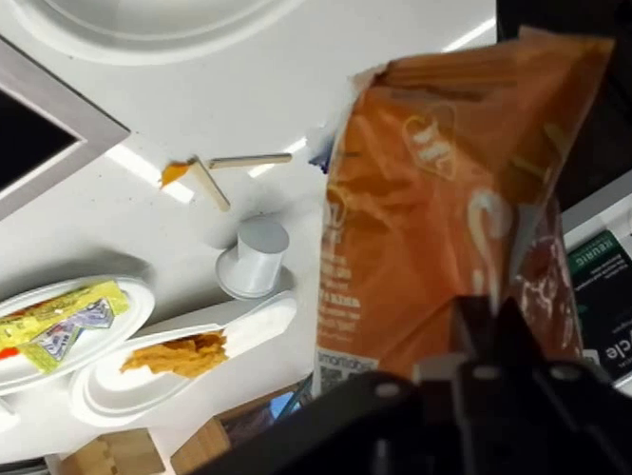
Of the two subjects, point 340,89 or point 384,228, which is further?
point 340,89

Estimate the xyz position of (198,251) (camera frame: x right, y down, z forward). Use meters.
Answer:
(-0.083, 0.010, 0.499)

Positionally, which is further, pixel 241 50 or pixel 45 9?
pixel 241 50

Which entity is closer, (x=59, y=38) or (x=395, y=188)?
(x=395, y=188)

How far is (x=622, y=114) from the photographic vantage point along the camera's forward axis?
1.200 m

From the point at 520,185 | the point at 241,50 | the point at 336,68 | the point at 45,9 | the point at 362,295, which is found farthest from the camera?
the point at 336,68

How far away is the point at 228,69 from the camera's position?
340 millimetres

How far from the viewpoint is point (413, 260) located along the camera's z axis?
16.6 cm

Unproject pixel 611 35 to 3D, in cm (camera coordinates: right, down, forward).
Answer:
(52.6, -35.8, 122.7)

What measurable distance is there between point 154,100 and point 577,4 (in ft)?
3.699

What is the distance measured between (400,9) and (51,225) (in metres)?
0.216

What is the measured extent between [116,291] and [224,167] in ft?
0.369

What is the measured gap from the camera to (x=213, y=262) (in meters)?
0.529

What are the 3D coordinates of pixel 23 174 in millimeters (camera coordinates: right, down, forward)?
(-135, -29, 333)

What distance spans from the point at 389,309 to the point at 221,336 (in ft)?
1.543

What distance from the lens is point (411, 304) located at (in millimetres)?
166

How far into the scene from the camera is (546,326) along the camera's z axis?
163 mm

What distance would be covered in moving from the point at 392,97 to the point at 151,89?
185 mm

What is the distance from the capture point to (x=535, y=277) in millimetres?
162

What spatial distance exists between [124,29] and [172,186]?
0.142 meters

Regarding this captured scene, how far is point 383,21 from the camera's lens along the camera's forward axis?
36.5cm

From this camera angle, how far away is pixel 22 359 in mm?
489

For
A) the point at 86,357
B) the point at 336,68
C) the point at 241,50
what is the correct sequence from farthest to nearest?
the point at 86,357 → the point at 336,68 → the point at 241,50
